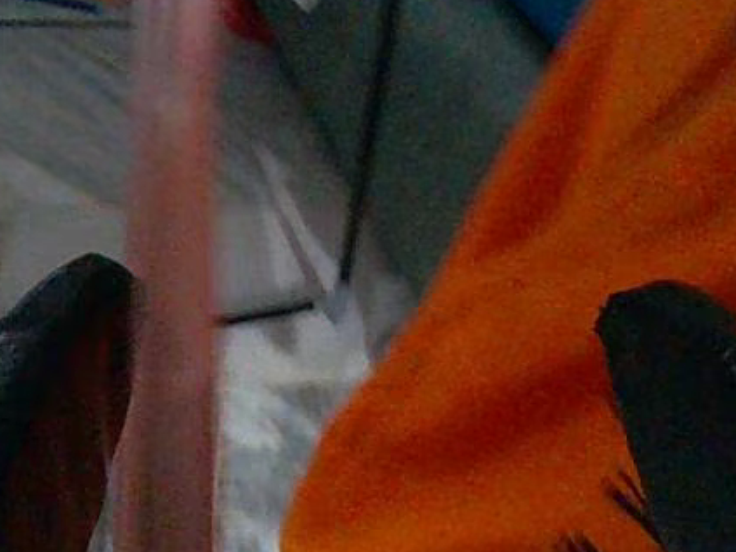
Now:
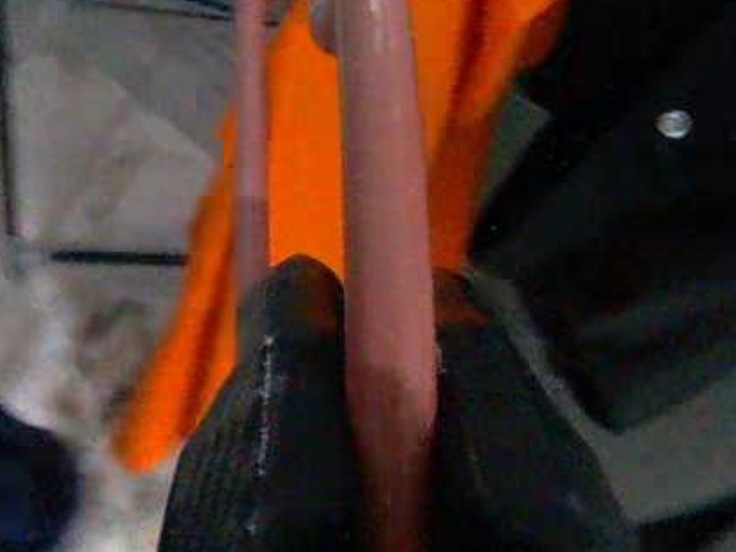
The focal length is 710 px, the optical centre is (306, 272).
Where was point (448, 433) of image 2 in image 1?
on the gripper
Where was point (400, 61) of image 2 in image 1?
moved
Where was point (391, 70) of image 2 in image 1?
moved
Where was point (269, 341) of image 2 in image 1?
on the gripper
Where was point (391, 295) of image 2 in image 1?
moved
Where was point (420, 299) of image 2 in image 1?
moved
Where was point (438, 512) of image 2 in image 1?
on the gripper
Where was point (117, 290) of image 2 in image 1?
hidden
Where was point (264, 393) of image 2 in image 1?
on the gripper
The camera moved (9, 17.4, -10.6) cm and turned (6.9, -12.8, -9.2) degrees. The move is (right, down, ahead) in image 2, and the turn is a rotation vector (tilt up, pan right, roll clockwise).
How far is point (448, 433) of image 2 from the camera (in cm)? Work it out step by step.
Match in image 1: it moves with the camera, so can't triangulate
Depth ≈ 6.1 cm
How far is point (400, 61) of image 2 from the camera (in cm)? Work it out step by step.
Match in image 1: it moved, so can't triangulate
Depth ≈ 7.0 cm
